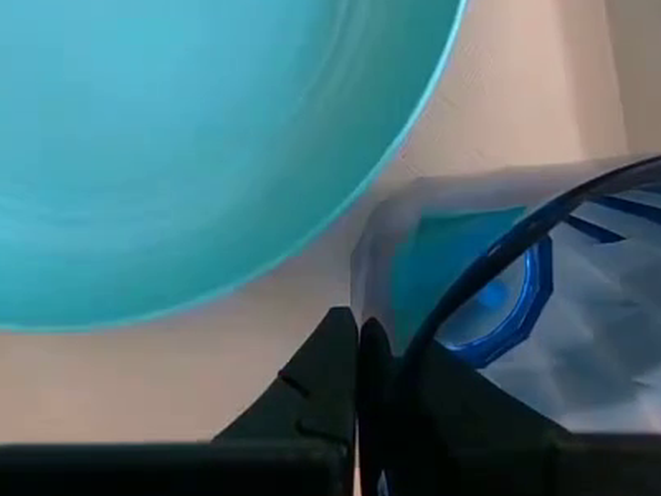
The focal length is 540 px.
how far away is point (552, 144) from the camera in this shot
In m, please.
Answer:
about 0.182 meters
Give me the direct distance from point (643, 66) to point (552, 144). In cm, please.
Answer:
about 3.9 centimeters
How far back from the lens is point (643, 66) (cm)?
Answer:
about 17.9 centimeters
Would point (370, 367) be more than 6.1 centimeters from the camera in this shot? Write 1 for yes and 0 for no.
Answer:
1
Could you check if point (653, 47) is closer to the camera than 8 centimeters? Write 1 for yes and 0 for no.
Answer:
0
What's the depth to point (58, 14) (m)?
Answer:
about 0.168 meters
